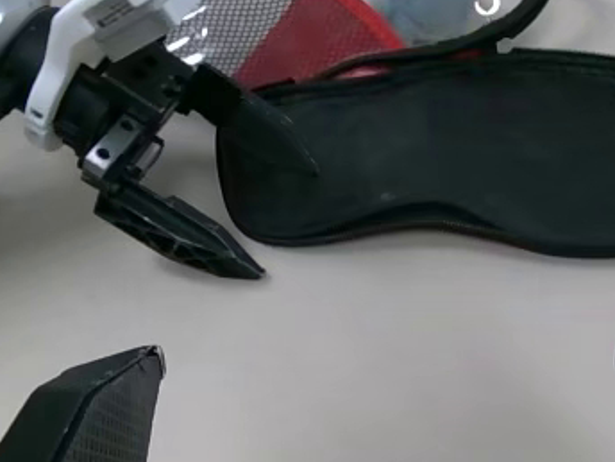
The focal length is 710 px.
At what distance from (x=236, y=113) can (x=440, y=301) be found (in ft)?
0.443

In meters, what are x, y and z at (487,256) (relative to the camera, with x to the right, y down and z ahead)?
(0.084, 0.012, 0.331)

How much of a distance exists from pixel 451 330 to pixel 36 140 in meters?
0.198

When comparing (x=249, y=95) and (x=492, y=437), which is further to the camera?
(x=249, y=95)

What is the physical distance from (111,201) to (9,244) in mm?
69

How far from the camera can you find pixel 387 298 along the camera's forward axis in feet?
1.022

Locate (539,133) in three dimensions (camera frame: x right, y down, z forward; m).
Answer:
(0.122, -0.051, 0.379)

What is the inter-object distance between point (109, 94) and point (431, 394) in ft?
0.595

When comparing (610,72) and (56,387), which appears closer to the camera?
(56,387)

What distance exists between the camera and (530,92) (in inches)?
16.14

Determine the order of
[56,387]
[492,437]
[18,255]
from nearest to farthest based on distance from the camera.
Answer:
[56,387] < [492,437] < [18,255]

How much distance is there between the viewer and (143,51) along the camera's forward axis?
318 millimetres

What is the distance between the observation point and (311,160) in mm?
360

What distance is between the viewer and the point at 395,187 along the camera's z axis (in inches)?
13.49

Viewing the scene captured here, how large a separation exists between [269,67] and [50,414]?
0.374 meters

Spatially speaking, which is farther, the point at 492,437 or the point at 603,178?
the point at 603,178

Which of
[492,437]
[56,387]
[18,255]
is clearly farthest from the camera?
[18,255]

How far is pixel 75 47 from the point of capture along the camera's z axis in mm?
288

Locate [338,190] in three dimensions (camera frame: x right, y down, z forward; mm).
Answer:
(15, -19, 347)

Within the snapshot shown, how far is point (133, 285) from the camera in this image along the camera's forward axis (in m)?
0.322

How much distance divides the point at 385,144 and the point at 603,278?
0.421ft

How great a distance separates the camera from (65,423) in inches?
2.79

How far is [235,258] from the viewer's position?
0.312m
